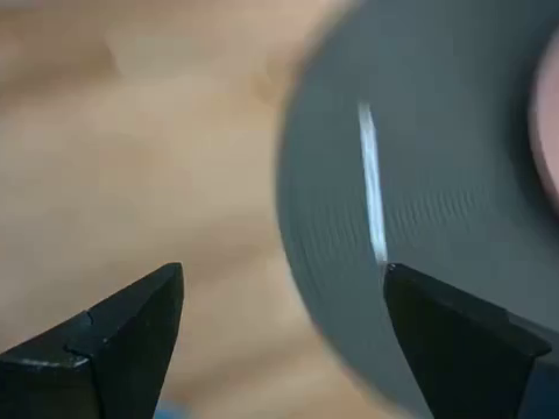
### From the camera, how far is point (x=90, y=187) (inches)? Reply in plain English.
The estimated depth of point (x=90, y=187) from the camera is 8.9 in.

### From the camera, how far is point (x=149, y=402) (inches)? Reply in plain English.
The estimated depth of point (x=149, y=402) from the camera is 3.1 in.

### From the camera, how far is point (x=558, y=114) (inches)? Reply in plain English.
The estimated depth of point (x=558, y=114) from the camera is 11.5 in.

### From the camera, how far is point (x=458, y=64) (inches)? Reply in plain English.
The estimated depth of point (x=458, y=64) from the camera is 11.3 in.

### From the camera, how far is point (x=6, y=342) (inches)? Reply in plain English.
The estimated depth of point (x=6, y=342) from the camera is 8.3 in.

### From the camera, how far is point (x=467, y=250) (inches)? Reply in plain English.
The estimated depth of point (x=467, y=250) from the camera is 11.0 in.

